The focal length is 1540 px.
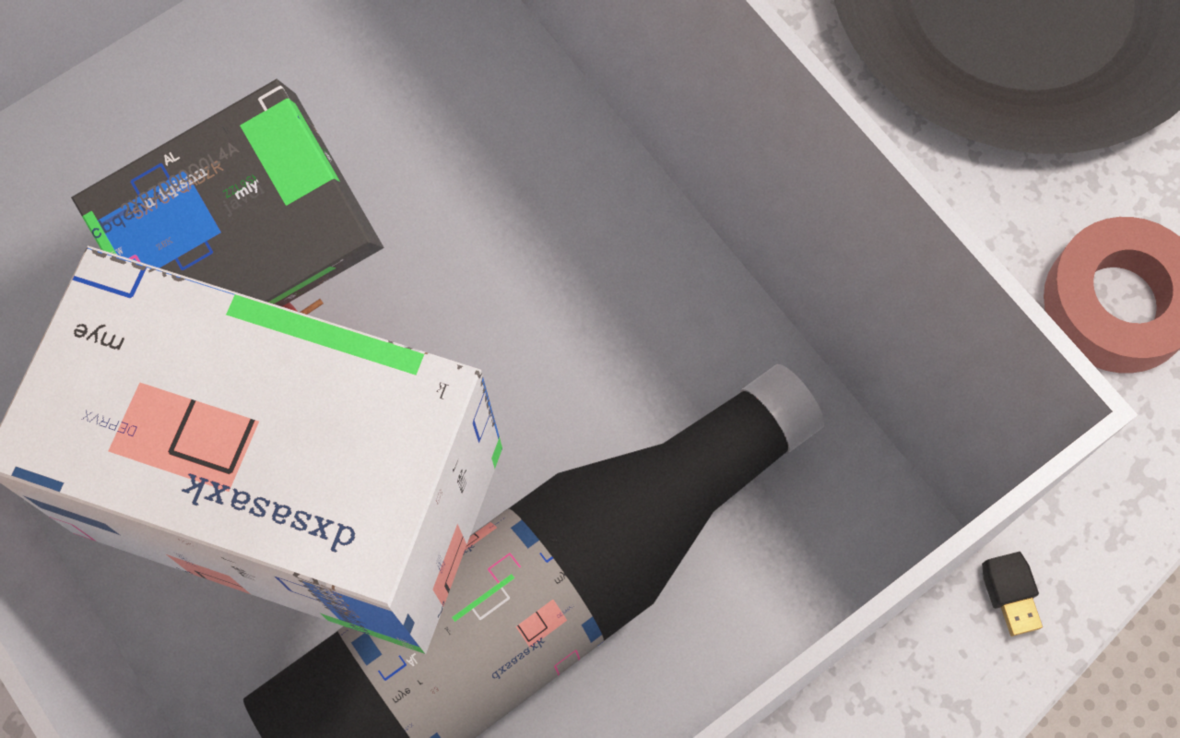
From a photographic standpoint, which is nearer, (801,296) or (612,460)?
(612,460)

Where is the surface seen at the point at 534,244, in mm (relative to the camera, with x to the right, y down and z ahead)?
(-23, -52, 640)

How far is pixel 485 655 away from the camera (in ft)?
1.733

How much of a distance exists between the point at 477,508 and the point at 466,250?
17.9 centimetres

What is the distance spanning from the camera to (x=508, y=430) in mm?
614

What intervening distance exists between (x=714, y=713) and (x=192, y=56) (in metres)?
0.356

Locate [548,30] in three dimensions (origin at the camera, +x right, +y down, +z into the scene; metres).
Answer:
(-0.018, -0.148, 0.672)

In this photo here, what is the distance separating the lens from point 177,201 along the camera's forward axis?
0.512m

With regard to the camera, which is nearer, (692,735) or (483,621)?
(483,621)

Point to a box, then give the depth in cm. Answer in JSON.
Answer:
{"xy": [237, 203], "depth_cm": 51.2}

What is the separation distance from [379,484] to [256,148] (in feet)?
0.500

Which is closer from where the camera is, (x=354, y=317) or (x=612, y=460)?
(x=612, y=460)

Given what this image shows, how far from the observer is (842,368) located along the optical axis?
0.612m

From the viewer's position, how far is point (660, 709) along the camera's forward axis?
1.900 ft

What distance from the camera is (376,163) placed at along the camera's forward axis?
0.652 m

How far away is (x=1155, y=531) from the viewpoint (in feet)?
1.987

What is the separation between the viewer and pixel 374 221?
0.643 m

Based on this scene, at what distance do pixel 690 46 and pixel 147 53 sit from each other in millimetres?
260

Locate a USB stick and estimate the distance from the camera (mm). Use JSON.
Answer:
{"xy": [1013, 591], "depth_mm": 588}
